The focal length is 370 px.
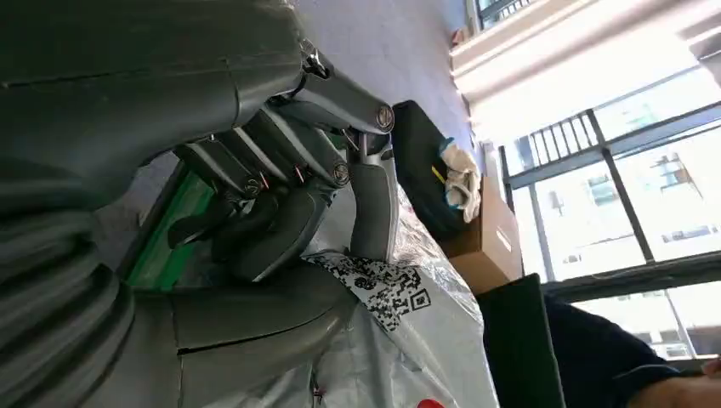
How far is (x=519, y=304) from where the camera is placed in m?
0.55

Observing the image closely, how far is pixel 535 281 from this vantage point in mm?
559

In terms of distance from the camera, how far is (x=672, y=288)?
2.36 m

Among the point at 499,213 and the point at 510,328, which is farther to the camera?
the point at 499,213

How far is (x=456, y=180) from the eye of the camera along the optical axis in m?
0.74

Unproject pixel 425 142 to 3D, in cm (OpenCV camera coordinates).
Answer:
(11.9, -12.9, 74.2)

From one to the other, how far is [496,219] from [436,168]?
9.13 inches

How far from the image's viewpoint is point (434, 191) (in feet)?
2.34

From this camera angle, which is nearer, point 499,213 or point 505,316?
point 505,316

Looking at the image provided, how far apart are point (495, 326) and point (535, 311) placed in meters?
0.07

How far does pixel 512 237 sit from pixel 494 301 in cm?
36.8

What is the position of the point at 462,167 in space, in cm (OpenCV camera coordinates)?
(19.9, -7.9, 75.4)

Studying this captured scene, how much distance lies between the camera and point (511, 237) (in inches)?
35.62

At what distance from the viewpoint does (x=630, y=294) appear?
8.100 feet

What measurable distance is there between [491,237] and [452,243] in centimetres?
9.1

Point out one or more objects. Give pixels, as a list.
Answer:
- printed QR label (383, 288)

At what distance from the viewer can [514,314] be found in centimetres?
54.9
